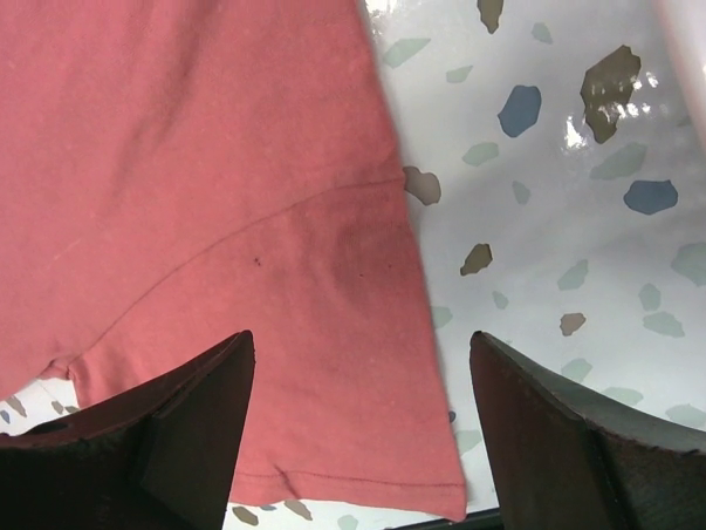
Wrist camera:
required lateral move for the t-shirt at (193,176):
Left.
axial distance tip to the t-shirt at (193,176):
68 millimetres.
